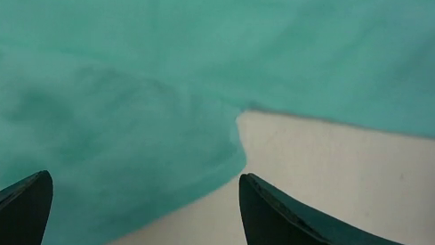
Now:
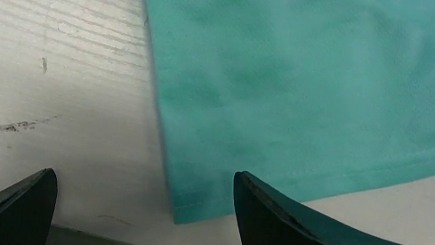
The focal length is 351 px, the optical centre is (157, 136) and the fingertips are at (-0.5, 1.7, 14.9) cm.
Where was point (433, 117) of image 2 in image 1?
[210, 143]
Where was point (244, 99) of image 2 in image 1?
[69, 165]
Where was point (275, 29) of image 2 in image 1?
[78, 111]
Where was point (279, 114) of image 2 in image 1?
[99, 170]
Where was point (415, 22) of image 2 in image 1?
[181, 81]
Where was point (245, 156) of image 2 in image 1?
[81, 208]
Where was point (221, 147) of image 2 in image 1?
[61, 205]
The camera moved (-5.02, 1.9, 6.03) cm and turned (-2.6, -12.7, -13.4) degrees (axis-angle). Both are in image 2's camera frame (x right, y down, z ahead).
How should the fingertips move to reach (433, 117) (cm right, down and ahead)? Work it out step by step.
In image 1: (210, 143)
Lens distortion: small
Corrected for the turn = (210, 143) rotated by (2.6, 12.7, 13.4) degrees = (292, 149)
Shift in x = 292 - 433 = -141 px
Pixels from centre = 292 - 157 = 135 px
Depth = (focal length * move right - pixels from centre * move ahead) / shift = (351 * (-5.02) - 135 * 6.03) / (-141) = (-1762.02 - 814.05) / (-141) = -2576.07 / (-141) = 18.3 cm
Right of the camera ~ 14.7 cm
Down from the camera ~ -1.0 cm
Offset = (right, down, depth) - fingertips = (14.7, -1.0, 18.3) - (-0.5, 1.7, 14.9) = (15.2, -2.7, 3.4) cm
Between the fingers? no
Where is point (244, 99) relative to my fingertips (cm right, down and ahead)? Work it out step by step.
In image 1: (69, 165)
Lens distortion: small
Corrected for the turn = (69, 165) rotated by (2.6, 12.7, 13.4) degrees = (146, 137)
Shift in x = 146 - 244 = -98 px
Pixels from centre = 146 - 157 = -11 px
Depth = (focal length * move right - pixels from centre * move ahead) / shift = (351 * (-5.02) - (-11) * 6.03) / (-98) = (-1762.02 - (-66.33)) / (-98) = -1695.69 / (-98) = 17.3 cm
Right of the camera = (x - centre x) * depth / focal length = (244 - 157) * 17.3 / 351 = 4.3 cm
Down from the camera = (y - centre y) * depth / focal length = (99 - 136) * 17.3 / 351 = -1.8 cm
Offset = (right, down, depth) - fingertips = (4.3, -1.8, 17.3) - (-0.5, 1.7, 14.9) = (4.8, -3.5, 2.4) cm
Between the fingers? no
